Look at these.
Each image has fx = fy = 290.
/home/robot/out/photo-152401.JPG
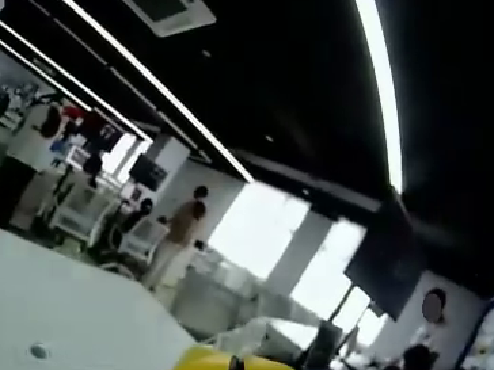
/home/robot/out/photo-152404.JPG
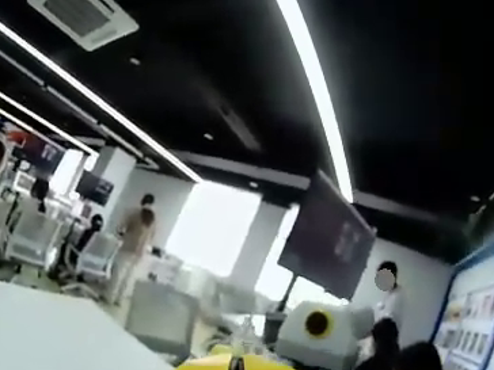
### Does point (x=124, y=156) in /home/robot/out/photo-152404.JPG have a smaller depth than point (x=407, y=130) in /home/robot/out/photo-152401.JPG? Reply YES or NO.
NO

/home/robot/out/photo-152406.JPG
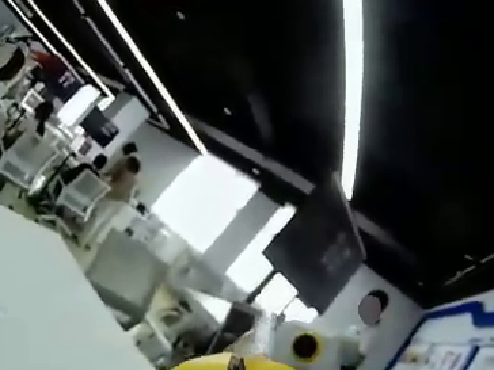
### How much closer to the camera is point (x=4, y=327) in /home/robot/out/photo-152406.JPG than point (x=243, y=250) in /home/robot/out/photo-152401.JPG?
5.12 metres

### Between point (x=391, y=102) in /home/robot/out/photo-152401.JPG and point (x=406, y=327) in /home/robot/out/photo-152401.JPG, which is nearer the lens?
point (x=391, y=102) in /home/robot/out/photo-152401.JPG

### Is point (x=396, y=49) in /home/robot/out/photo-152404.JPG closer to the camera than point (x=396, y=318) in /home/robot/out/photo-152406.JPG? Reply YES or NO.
YES

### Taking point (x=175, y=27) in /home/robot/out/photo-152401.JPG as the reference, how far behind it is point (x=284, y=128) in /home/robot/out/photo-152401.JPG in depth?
1.50 metres

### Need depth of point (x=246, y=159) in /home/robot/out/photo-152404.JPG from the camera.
4.62 metres

